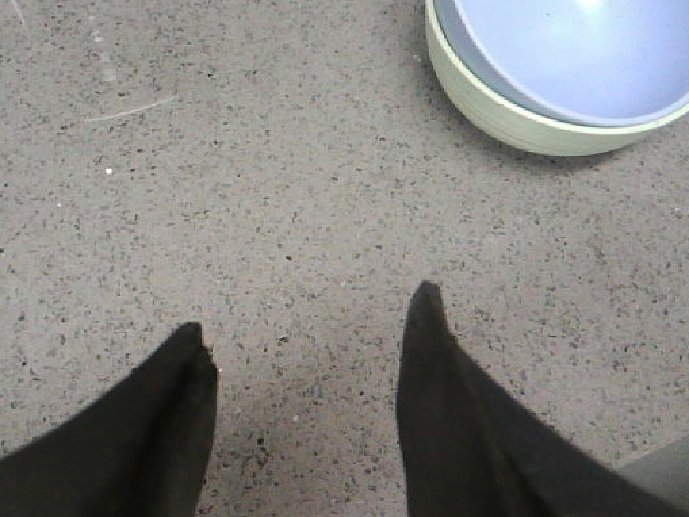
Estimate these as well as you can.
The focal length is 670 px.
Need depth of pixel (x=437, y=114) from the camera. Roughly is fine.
34 cm.
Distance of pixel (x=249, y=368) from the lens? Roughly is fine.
28 cm.
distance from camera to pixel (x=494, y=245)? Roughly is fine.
31 cm.
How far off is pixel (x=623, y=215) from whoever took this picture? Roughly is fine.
32 cm.
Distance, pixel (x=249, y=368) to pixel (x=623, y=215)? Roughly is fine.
19 cm.
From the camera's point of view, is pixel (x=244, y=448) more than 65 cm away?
Nope.
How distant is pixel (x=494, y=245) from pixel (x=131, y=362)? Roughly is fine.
17 cm.
